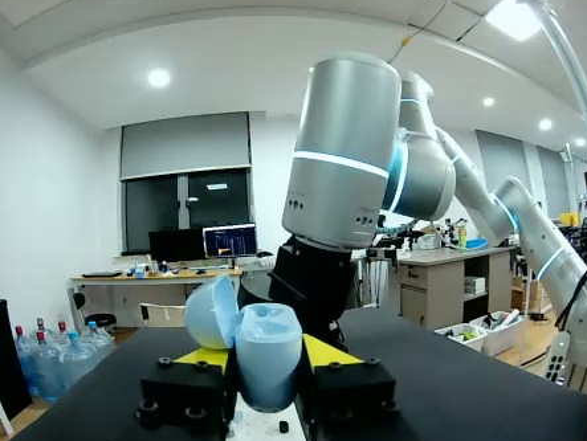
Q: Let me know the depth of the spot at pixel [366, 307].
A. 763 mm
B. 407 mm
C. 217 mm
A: A
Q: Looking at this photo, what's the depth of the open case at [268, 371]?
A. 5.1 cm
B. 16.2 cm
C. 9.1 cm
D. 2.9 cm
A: C
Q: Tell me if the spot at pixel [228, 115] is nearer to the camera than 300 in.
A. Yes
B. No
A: A
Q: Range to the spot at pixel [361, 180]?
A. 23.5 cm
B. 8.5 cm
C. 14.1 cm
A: A
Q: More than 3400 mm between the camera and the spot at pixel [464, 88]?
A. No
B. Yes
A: A
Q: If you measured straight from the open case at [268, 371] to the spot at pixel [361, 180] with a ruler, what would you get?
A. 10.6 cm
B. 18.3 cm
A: B
